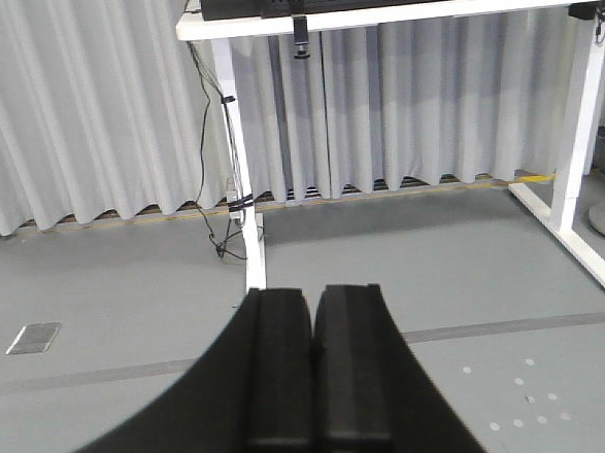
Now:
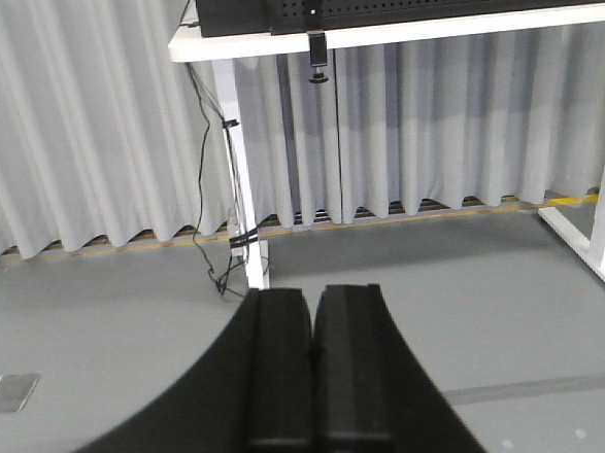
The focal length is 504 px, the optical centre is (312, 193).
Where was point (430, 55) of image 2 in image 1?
[408, 42]
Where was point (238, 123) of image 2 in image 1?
[235, 100]
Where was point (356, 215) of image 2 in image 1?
[343, 191]
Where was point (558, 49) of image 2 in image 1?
[522, 38]
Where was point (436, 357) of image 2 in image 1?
[409, 306]
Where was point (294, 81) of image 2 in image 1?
[285, 66]
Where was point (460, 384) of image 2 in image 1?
[430, 325]
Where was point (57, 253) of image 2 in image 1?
[70, 226]
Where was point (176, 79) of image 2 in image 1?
[179, 66]
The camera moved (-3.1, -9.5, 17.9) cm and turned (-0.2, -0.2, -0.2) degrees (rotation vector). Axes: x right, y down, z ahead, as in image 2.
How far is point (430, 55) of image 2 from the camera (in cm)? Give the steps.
Same point in image 1: (408, 42)
Lens distortion: small
Without the rotation = (408, 42) rotated by (0.2, 0.2, 0.2) degrees = (410, 40)
Shift in x = 410 - 430 = -20 px
Pixels from centre = 410 - 312 = 98 px
Depth = (focal length · move right - pixels from centre · move ahead) / shift = (504 · (-3.1) - 98 · 17.9) / (-20) = (-1562.4 - 1754.2) / (-20) = -3316.6 / (-20) = 165.8 cm
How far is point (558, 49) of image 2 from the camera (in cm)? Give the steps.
Same point in image 1: (522, 38)
Lens distortion: small
Without the rotation = (522, 38) rotated by (0.2, 0.2, 0.2) degrees = (525, 37)
Shift in x = 525 - 558 = -33 px
Pixels from centre = 525 - 312 = 213 px
Depth = (focal length · move right - pixels from centre · move ahead) / shift = (504 · (-3.1) - 213 · 17.9) / (-33) = (-1562.4 - 3812.7) / (-33) = -5375.1 / (-33) = 162.9 cm
